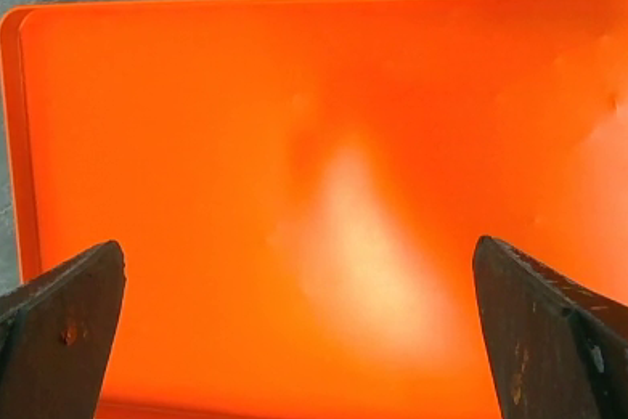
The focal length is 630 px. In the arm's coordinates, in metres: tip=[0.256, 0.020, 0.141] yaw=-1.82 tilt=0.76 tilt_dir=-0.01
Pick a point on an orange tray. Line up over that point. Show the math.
Orange tray: pixel (297, 162)
Spot straight below the gripper: (366, 175)
Error right in the image ≈ -0.031 m
Error up in the image ≈ 0.004 m
Image right, in the arm's axes = (cos(yaw), sin(yaw)) = (cos(-1.82), sin(-1.82)) = (-0.247, -0.969)
Image up, in the arm's axes = (-sin(yaw), cos(yaw)) = (0.969, -0.247)
Move = error right × image right + error up × image up = -0.031 × (-0.247, -0.969) + 0.004 × (0.969, -0.247) = (0.012, 0.029) m
Target = tip + move = (0.256, 0.020) + (0.012, 0.029) = (0.268, 0.049) m
Distance to move = √(0.012² + 0.029²) = 0.031 m
Already lined up (within 0.02 m)? 0.031 ≥ 0.02, so no
